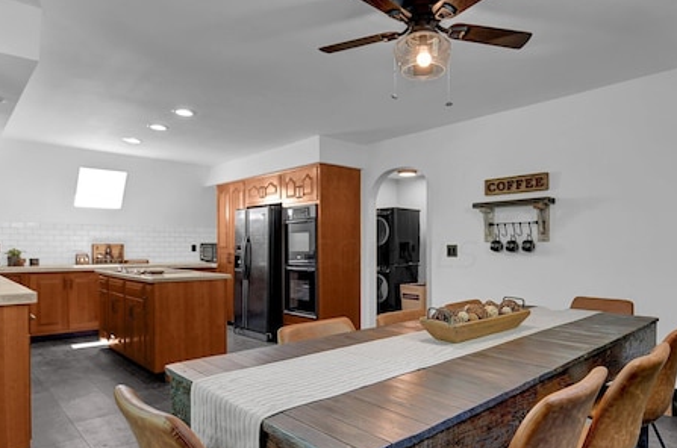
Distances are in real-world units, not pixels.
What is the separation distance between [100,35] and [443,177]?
9.75 feet

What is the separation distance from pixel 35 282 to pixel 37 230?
918 mm

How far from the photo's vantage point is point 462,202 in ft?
13.6

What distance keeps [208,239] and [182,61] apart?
466 centimetres

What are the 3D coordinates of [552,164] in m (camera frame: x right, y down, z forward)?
(1.79, -0.49, 3.51)

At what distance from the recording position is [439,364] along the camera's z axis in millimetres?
1380

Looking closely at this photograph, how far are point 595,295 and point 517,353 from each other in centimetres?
219

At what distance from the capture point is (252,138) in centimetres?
515

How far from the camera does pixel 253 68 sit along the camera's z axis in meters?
3.20

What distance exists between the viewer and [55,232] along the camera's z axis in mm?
6118

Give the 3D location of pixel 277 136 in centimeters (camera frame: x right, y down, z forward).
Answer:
(-65, -96, 505)

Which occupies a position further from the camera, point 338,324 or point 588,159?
point 588,159

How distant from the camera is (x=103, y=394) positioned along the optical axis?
347 centimetres

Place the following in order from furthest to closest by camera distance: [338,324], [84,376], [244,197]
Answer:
[244,197], [84,376], [338,324]

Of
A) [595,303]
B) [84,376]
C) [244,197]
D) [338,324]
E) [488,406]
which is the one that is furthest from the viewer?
[244,197]

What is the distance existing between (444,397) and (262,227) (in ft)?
15.2

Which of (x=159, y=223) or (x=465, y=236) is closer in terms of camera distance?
(x=465, y=236)

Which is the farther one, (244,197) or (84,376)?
(244,197)

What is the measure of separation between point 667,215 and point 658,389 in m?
1.72

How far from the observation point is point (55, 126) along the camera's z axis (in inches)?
195

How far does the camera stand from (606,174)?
3.18 metres

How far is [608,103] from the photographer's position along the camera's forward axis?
3213 mm

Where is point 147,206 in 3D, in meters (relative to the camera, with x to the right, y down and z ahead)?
(-2.76, -0.23, 6.72)
